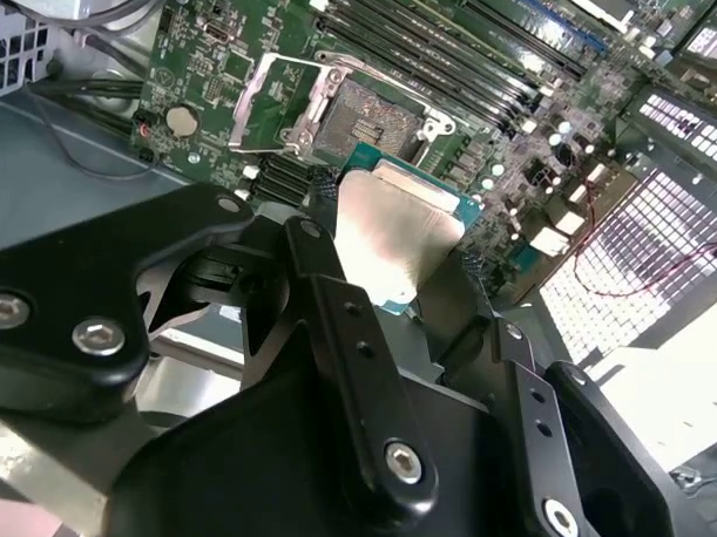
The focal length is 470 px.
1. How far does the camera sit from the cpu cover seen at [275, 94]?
Approximately 11.8 inches
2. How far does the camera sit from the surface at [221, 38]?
Approximately 10.7 inches
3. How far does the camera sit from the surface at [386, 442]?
Approximately 2.5 inches
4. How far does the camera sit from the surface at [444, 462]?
Approximately 2.9 inches
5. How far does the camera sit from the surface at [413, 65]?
Approximately 11.3 inches
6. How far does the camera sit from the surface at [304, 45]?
Approximately 11.2 inches
